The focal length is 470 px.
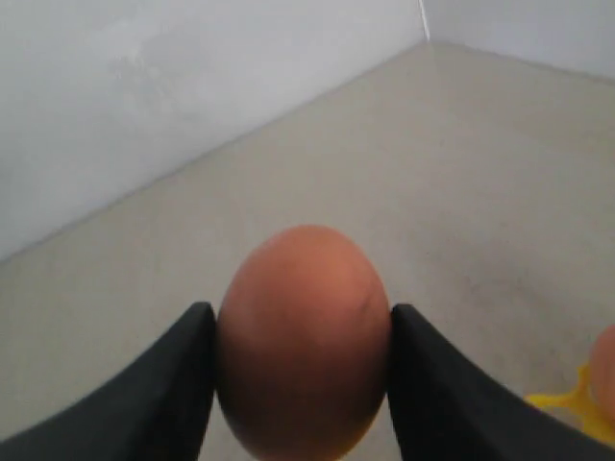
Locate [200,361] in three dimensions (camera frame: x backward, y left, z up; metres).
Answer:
(-0.100, 0.022, -0.032)

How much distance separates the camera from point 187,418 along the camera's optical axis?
0.09m

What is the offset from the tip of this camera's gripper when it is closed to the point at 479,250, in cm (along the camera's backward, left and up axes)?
(-21.7, -12.3, 0.4)

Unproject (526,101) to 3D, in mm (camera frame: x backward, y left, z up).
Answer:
(-478, -220, 109)

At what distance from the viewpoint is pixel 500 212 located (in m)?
0.36

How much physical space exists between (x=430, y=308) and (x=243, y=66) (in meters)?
0.41

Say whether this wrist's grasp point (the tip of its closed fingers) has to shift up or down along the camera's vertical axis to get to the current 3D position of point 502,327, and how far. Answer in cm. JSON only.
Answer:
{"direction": "down", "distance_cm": 3.7}

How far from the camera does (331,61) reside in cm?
64.4

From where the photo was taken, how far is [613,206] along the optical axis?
32.8 cm

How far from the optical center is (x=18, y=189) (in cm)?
56.2

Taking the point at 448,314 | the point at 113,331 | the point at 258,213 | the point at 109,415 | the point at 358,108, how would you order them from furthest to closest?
the point at 358,108 → the point at 258,213 → the point at 113,331 → the point at 448,314 → the point at 109,415

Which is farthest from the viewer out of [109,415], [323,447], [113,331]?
[113,331]

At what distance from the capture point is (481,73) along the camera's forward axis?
0.56 m

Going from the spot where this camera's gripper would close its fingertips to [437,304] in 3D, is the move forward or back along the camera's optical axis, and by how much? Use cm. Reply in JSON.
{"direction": "forward", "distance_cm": 19.1}

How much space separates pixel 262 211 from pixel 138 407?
16.11 inches

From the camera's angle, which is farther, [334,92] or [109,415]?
[334,92]

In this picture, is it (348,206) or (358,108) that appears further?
(358,108)

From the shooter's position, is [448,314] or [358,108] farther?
[358,108]

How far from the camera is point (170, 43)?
0.55 meters

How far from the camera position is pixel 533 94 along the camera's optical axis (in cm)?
48.3

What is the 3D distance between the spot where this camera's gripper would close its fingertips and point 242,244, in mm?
331

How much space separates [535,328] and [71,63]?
512 millimetres

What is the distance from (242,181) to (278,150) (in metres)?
0.07

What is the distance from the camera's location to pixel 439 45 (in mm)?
671

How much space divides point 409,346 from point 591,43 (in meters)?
0.46

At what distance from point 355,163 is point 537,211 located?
7.61 inches

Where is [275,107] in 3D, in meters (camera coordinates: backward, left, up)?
(-0.642, 0.041, 0.140)
